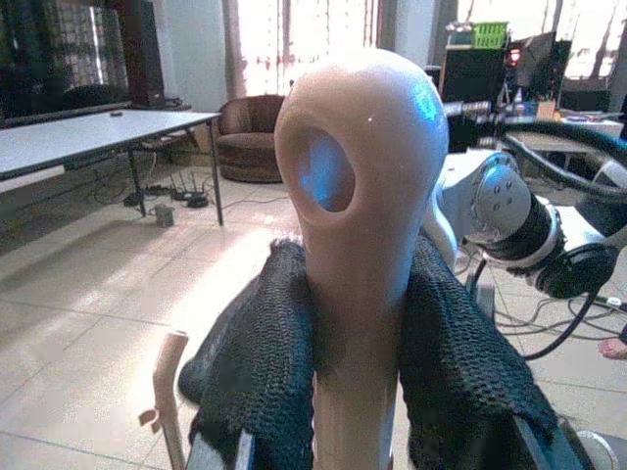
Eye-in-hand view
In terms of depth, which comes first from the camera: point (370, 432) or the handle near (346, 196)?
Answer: It's the handle near (346, 196).
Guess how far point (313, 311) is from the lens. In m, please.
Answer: Roughly 0.077 meters.
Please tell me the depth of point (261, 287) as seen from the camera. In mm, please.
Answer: It's about 78 millimeters away.
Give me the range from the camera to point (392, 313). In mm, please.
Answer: It's about 75 millimeters away.
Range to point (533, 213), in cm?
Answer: Roughly 30.0 centimeters.
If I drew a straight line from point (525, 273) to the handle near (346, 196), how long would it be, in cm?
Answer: approx 32.1 centimeters
